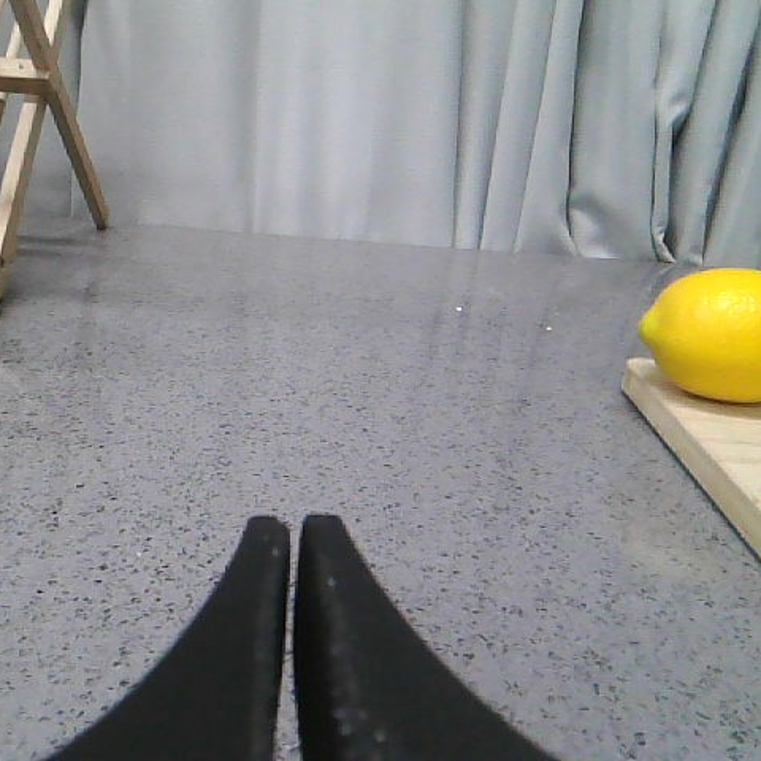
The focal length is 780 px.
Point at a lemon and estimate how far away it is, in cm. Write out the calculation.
Position in the image: (723, 332)
Edges: (720, 268), (720, 400)
Size in the image = 400 - 268 = 132 px
True size ≈ 6.2 cm
Depth = focal length * true size / size in the image = 780 * 6.2 / 132 = 36.6 cm
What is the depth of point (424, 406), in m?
0.405
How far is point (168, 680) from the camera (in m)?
0.070
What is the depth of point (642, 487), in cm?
33.9
